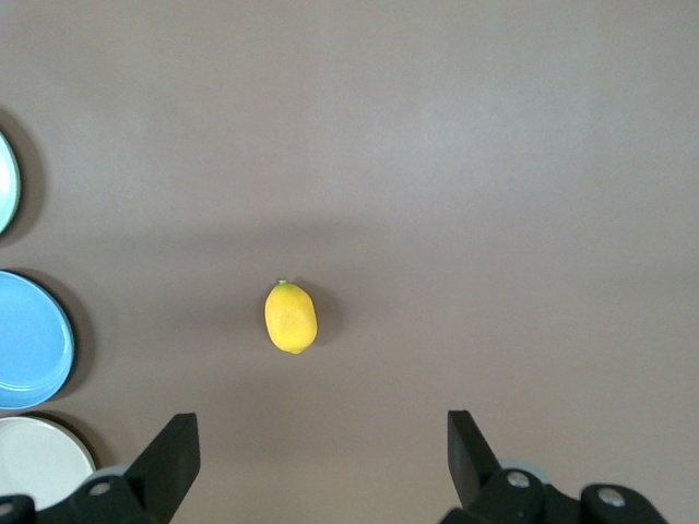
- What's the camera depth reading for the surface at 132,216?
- 55.1 centimeters
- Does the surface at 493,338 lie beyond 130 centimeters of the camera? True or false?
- false
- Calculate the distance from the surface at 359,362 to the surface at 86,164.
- 44.1 centimeters
